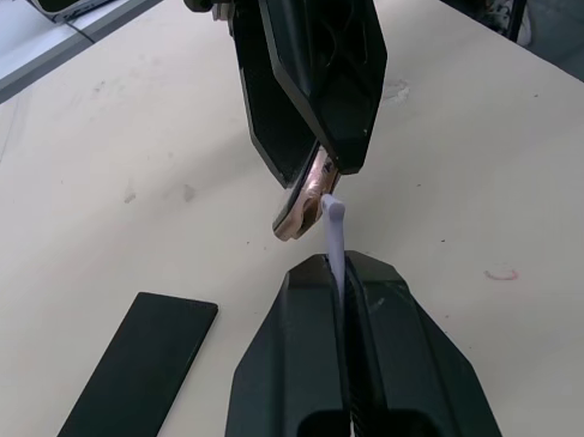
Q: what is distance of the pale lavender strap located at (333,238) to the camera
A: About 0.094 m
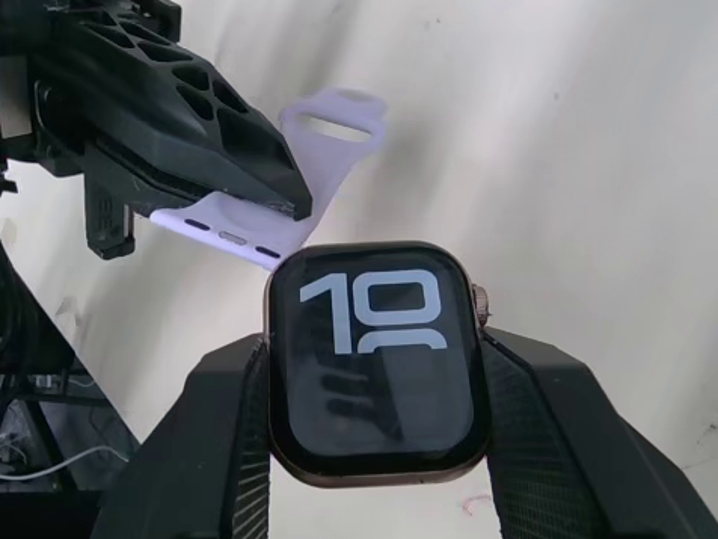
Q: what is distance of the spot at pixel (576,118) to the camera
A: About 0.176 m
